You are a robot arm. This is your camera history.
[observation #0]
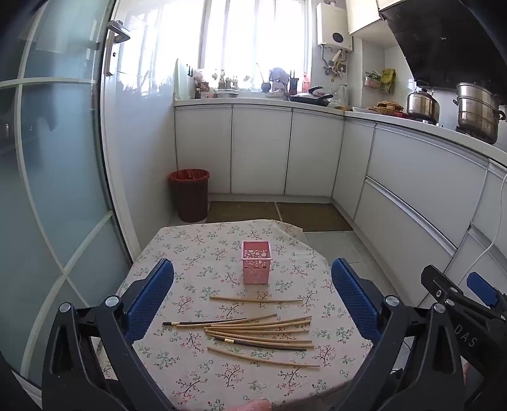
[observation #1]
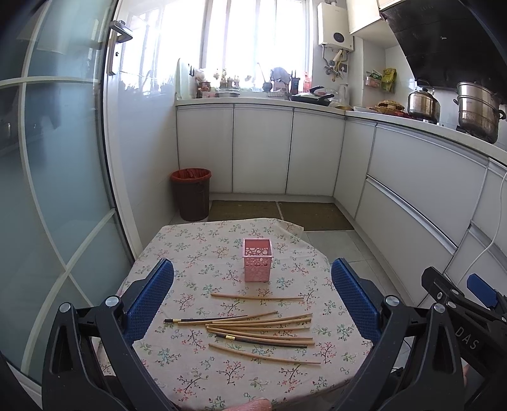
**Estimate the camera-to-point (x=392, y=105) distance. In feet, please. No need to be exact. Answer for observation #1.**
3

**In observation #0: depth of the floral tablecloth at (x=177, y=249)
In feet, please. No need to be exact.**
2

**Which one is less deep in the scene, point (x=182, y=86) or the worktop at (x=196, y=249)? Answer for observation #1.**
worktop at (x=196, y=249)

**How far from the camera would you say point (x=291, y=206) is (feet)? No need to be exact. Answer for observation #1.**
5

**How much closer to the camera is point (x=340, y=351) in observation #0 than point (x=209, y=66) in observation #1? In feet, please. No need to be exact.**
4

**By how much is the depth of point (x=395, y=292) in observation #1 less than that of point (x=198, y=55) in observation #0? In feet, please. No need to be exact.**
2

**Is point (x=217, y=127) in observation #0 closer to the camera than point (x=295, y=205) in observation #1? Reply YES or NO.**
YES

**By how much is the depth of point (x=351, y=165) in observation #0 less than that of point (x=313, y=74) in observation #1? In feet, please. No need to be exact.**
1

